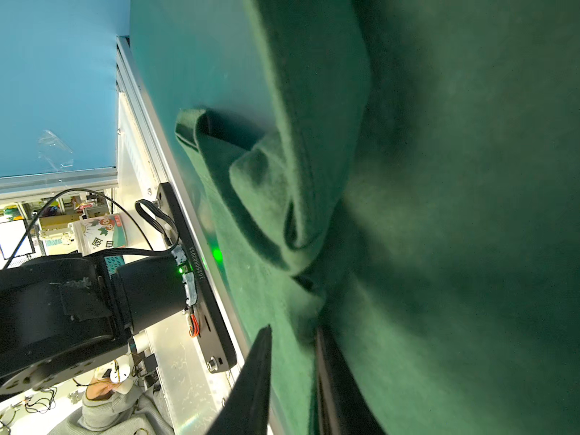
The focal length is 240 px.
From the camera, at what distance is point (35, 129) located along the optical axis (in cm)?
37.5

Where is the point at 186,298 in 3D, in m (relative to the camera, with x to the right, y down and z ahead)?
(-0.109, 0.079, 0.261)

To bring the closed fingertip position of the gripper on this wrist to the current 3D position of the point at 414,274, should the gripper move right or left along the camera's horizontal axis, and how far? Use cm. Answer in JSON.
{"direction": "right", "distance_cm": 4.7}

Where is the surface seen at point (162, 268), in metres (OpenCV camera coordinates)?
(-0.129, 0.047, 0.249)

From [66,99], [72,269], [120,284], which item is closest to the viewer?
[72,269]

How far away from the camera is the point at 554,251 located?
0.061 meters

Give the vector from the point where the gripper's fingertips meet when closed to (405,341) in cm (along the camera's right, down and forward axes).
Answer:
(4.8, 0.1, 0.4)

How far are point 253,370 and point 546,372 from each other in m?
0.082

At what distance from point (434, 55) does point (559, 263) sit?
0.192ft

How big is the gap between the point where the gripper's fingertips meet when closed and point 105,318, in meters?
0.185

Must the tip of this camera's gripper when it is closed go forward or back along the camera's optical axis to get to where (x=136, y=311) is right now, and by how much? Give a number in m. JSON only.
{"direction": "forward", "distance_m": 0.130}

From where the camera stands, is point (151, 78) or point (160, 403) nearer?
point (151, 78)

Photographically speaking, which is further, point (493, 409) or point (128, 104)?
point (128, 104)

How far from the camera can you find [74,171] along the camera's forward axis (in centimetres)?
47.9

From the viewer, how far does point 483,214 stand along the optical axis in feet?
0.223

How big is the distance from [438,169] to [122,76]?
41.4 centimetres

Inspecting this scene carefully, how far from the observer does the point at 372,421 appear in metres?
0.059

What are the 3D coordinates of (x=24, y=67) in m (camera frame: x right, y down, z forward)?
(-0.335, -0.177, 0.297)

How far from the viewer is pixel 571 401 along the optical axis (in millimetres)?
68

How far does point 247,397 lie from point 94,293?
0.672 ft

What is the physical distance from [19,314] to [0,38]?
1.002 ft

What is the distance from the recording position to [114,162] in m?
0.515

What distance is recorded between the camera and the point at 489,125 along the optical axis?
2.36 inches

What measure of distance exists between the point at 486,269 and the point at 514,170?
0.093 feet

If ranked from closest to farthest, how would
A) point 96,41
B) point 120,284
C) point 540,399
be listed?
point 540,399
point 120,284
point 96,41

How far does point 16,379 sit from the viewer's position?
0.151 m

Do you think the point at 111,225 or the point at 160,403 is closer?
the point at 111,225
